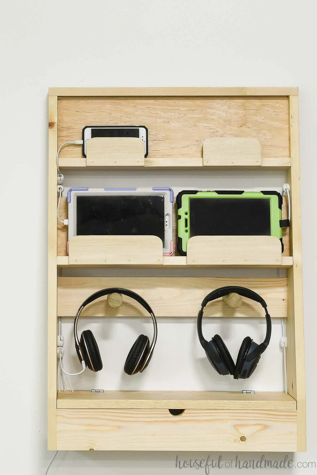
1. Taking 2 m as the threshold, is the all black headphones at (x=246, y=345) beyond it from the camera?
no
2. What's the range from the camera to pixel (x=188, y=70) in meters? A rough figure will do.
1.3
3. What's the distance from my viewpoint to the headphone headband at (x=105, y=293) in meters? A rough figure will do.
1.2
